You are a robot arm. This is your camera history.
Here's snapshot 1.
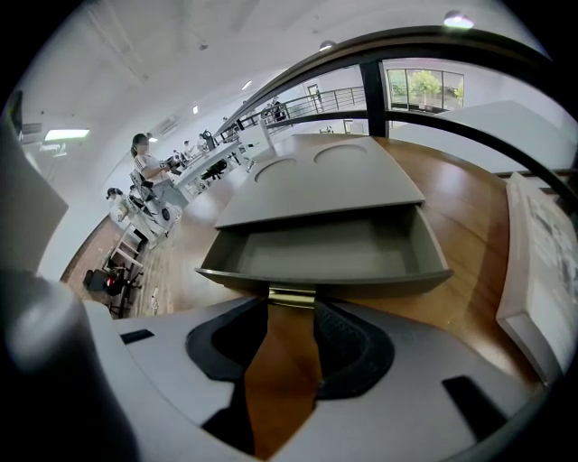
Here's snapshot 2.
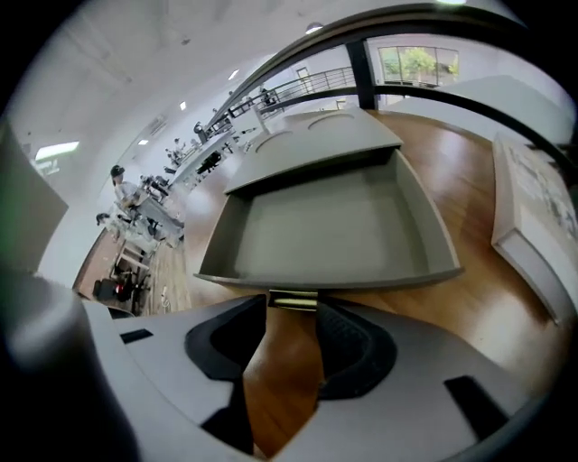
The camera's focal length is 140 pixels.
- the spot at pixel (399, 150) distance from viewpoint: 10.9 centimeters.
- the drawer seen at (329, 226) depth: 13.9 centimeters.
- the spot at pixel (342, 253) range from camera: 12.2 centimeters.
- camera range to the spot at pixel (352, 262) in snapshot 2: 11.3 centimeters.
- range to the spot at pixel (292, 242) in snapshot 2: 14.9 centimeters.
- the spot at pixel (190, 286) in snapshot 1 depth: 19.9 centimeters.
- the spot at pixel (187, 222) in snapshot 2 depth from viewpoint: 34.2 centimeters.
